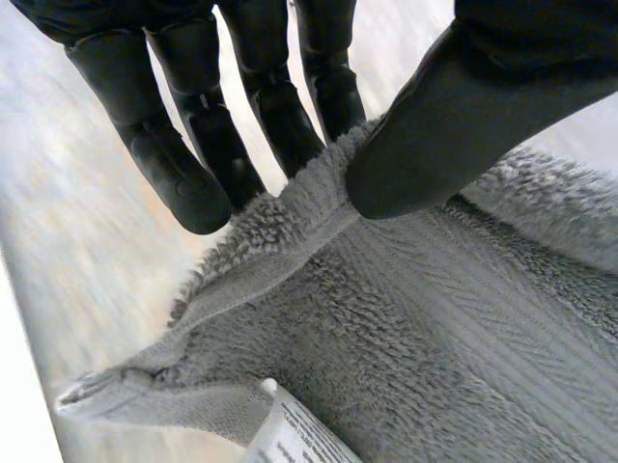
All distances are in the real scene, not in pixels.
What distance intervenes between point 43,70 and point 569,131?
84.7 cm

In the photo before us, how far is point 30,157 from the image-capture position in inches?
21.62

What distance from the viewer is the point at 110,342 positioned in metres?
0.536

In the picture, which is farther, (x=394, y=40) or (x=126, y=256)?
(x=394, y=40)

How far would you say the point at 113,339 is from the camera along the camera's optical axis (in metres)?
0.536

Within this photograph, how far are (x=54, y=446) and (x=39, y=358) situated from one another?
0.386 feet

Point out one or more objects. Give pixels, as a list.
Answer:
- white label (291, 439)
- towel (415, 329)

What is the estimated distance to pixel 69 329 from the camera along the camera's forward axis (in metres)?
0.536

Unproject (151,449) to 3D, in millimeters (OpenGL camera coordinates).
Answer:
(-215, -290, -508)

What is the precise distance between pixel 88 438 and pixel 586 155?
2.904ft

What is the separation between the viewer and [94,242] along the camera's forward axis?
0.555 meters

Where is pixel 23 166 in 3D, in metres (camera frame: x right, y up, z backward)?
(-0.417, 0.100, -0.546)

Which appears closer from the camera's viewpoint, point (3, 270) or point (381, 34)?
point (3, 270)

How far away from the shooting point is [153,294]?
0.548 meters

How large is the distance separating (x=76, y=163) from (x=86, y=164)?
1.4 cm

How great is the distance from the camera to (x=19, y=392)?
489mm

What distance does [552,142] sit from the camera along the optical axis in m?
0.638

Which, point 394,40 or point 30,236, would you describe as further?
point 394,40
